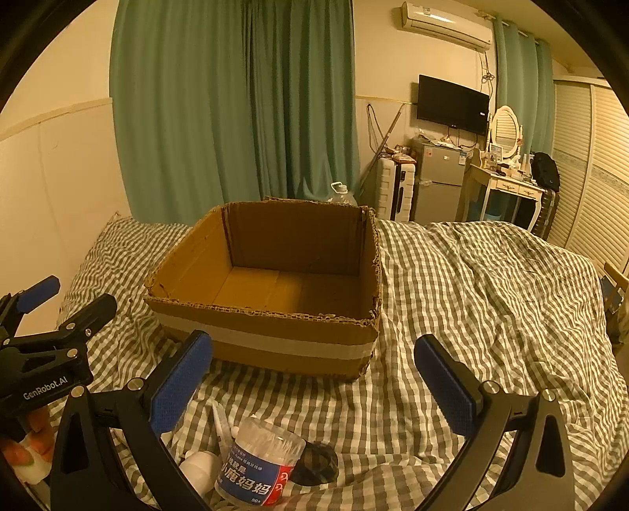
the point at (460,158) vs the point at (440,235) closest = the point at (440,235)
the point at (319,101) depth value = 1442 mm
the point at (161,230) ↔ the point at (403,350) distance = 647 mm
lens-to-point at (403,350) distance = 304 mm
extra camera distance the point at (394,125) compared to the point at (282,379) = 1475 mm
